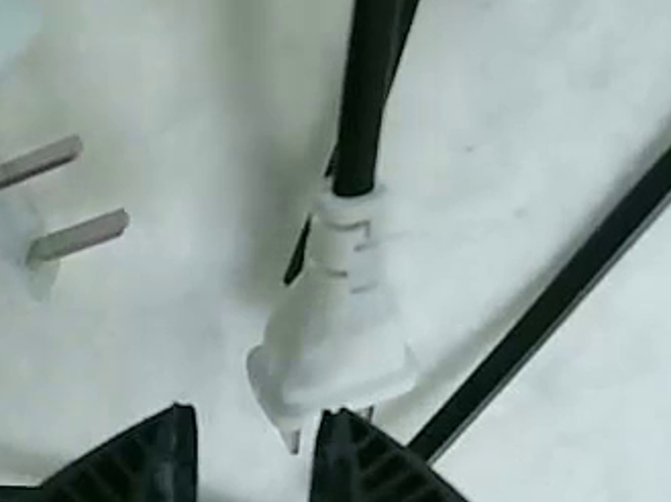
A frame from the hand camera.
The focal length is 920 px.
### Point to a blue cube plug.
No blue cube plug visible

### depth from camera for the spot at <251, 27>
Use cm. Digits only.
12.2

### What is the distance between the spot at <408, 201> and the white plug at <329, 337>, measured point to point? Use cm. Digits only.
2.3

